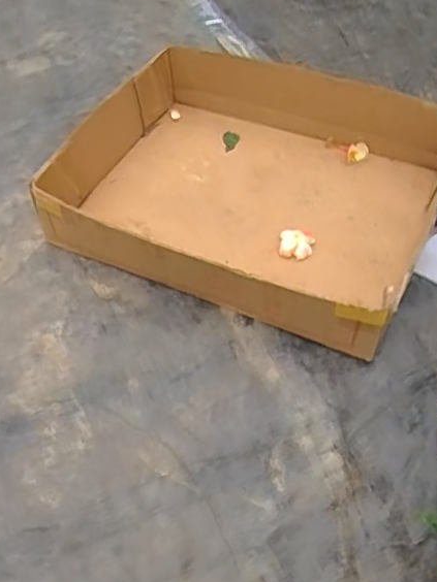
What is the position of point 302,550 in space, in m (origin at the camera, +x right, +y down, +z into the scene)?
(0.096, 0.299, 0.667)

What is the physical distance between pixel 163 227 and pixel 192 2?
744 millimetres

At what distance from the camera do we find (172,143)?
114.4cm

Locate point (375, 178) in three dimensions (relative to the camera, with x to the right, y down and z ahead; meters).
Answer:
(0.276, -0.198, 1.055)

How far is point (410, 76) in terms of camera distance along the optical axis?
126.2 centimetres

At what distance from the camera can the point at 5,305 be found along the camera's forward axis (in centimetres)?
91.5

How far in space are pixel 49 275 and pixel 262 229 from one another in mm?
359

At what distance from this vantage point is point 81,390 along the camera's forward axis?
0.813 m

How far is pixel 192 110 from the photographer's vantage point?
3.890ft

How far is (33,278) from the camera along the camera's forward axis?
94.6 cm

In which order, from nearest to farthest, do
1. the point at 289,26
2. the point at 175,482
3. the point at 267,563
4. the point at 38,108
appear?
the point at 267,563
the point at 175,482
the point at 38,108
the point at 289,26

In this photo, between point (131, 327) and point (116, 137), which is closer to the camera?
point (131, 327)

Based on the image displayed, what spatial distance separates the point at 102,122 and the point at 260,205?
30.5 cm

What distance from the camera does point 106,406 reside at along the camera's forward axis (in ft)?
2.623

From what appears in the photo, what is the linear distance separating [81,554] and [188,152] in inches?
28.98

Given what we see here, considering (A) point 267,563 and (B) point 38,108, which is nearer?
(A) point 267,563

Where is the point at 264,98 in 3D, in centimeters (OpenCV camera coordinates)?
(8.8, -36.3, 113.8)

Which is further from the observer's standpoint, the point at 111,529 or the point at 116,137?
the point at 116,137

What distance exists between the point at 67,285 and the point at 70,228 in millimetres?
90

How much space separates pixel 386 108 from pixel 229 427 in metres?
0.627

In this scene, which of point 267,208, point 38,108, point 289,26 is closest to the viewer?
point 267,208

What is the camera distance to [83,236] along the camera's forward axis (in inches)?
35.99

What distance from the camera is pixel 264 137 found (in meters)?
1.138
